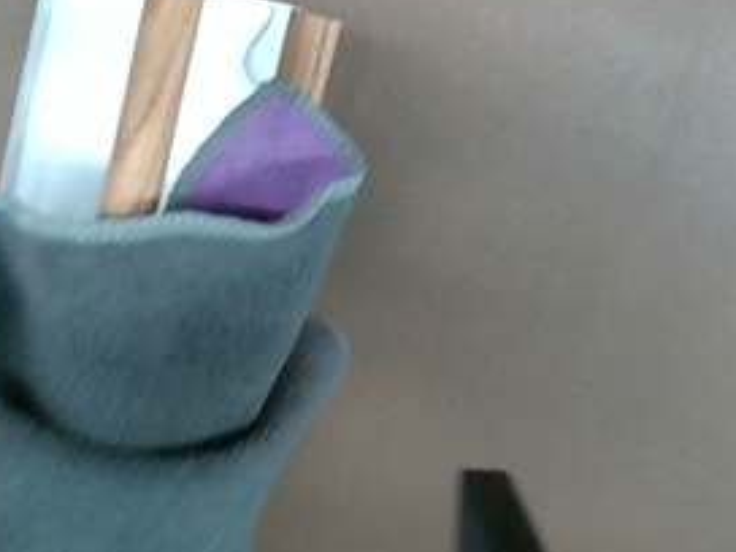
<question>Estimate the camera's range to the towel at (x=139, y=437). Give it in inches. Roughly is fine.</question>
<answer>Estimated at 11 inches.</answer>
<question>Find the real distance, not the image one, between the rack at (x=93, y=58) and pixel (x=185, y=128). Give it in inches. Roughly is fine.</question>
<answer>About 4 inches apart.</answer>
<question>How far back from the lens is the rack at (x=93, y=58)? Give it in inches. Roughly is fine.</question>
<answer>It's roughly 14 inches from the lens.</answer>
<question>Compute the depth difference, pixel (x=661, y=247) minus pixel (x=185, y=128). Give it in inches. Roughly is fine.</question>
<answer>6 inches more distance.</answer>
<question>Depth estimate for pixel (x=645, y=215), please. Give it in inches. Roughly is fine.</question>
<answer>17 inches from the camera.</answer>
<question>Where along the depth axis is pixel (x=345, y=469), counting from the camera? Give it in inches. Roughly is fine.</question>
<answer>17 inches from the camera.</answer>
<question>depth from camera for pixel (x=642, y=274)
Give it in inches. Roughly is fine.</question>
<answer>Roughly 18 inches.</answer>
